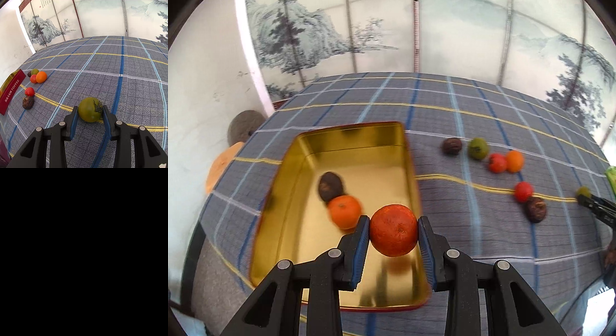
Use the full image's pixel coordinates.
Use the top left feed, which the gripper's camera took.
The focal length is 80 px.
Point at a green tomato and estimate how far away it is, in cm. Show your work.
Location: (89, 110)
Edge pixels: (77, 108), (102, 110)
Apparent span = √((102 − 77)² + (110 − 108)²) = 25 px
Physical span ≈ 3.4 cm
Distance from the camera = focal length × physical span / apparent span = 80 × 3.4 / 25 = 10.9 cm
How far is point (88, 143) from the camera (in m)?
0.096
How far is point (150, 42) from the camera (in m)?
0.319
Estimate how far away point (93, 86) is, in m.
0.169
